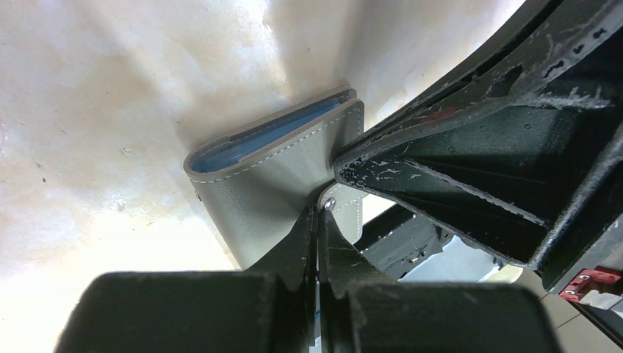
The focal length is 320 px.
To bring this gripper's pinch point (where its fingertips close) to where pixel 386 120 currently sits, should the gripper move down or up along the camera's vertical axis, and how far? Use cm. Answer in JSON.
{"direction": "up", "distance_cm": 4.1}

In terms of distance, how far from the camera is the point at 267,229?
143mm

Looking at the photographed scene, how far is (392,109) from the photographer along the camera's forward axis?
163 mm

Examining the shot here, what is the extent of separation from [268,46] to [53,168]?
0.08 metres

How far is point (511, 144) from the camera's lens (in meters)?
0.09

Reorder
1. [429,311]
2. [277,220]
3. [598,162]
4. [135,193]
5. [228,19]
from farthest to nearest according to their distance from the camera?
[277,220], [135,193], [228,19], [598,162], [429,311]

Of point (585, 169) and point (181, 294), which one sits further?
point (585, 169)

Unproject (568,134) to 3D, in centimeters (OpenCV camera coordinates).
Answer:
(6.6, -1.1, 8.3)

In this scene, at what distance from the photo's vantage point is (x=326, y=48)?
0.12 meters

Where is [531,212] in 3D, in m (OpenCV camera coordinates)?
(0.063, 0.010, 0.092)

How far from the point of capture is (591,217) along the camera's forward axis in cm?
7.7

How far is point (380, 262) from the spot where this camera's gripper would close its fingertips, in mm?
172

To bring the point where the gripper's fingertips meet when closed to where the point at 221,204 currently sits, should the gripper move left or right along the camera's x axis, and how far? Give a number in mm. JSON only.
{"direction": "left", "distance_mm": 36}

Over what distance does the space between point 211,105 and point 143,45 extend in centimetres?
2.8

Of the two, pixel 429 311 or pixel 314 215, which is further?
pixel 314 215

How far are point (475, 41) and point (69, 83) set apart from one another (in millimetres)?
173

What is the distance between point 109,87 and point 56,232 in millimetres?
60

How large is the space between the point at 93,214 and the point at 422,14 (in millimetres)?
151

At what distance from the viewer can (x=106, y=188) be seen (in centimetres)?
10.9

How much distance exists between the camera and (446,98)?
0.10 metres

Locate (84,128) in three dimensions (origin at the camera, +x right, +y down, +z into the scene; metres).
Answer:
(-0.069, -0.014, 0.093)

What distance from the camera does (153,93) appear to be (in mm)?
97

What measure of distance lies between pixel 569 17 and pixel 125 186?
0.14 meters

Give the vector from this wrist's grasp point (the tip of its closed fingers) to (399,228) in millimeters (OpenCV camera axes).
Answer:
(71, 25, 123)

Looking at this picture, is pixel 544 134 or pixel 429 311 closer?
pixel 429 311

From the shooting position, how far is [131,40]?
85 millimetres

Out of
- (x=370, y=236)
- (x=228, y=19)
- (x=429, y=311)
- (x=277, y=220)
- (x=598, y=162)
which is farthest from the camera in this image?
(x=370, y=236)
